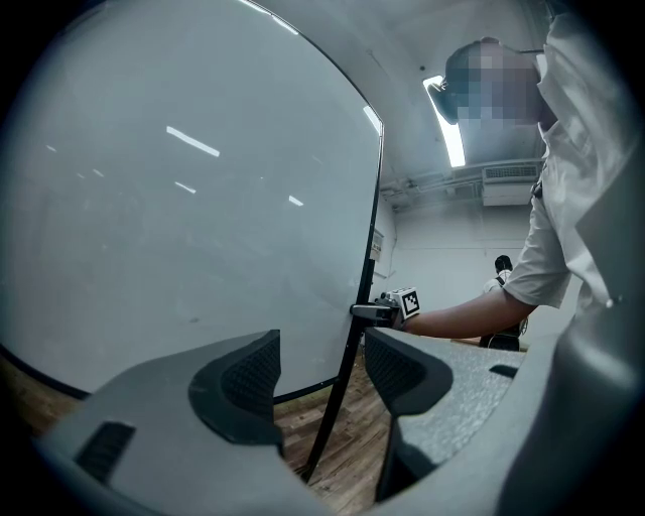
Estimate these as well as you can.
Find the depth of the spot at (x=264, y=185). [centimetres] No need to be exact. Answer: Depth: 17 centimetres.
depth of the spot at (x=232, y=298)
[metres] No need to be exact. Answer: The spot at (x=232, y=298) sits about 0.15 metres away.
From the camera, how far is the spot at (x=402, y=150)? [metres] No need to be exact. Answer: It's roughly 2.10 metres from the lens.
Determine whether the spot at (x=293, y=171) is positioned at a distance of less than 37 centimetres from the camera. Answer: yes
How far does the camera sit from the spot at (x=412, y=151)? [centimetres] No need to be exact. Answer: The depth is 205 centimetres.
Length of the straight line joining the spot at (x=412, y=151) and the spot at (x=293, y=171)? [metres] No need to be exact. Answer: Close to 2.87 metres.
